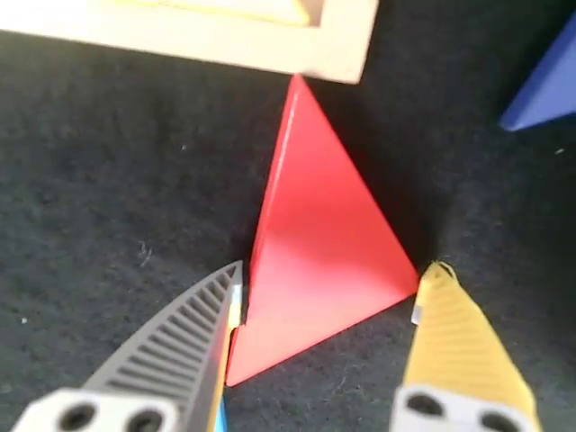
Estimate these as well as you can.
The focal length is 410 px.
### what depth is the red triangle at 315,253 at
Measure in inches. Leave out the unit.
4.6

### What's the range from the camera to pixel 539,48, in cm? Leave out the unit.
9.4

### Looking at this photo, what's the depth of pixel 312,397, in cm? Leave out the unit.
13.9

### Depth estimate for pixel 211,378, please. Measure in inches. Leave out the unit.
3.5

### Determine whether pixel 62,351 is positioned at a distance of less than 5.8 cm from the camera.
Nope

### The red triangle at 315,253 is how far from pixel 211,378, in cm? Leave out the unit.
4.4

